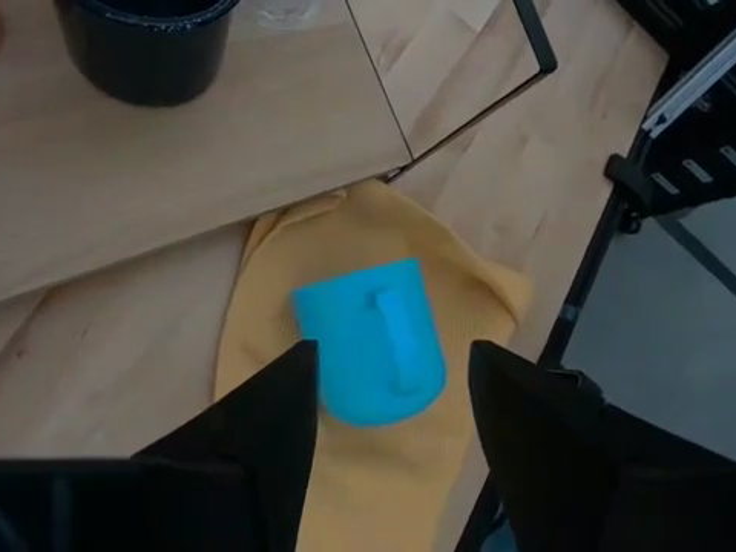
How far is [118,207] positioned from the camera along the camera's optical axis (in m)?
0.28

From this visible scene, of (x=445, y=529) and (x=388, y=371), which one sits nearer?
(x=388, y=371)

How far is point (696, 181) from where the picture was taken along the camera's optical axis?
681 mm

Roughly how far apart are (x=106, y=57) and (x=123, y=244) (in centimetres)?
9.8

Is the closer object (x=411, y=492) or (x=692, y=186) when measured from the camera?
(x=411, y=492)

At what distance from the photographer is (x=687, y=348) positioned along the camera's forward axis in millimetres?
1852

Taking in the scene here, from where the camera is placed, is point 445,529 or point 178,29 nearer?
point 178,29

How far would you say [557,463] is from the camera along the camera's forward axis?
0.228 feet

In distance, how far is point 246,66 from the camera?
32.0 cm

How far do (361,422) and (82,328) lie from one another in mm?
180

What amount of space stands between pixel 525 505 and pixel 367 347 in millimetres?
204

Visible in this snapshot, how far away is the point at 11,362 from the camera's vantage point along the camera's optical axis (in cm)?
28.2

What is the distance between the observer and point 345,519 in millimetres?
312

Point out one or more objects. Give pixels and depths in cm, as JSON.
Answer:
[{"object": "bright blue mug", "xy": [374, 339], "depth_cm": 28.1}]

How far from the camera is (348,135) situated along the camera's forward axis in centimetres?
34.1

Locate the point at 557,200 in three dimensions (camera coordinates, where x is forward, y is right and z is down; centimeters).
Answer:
(47.0, 17.7, -7.1)

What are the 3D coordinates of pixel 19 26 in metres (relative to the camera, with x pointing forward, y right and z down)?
(0.273, -0.197, -0.141)

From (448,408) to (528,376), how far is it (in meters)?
0.30
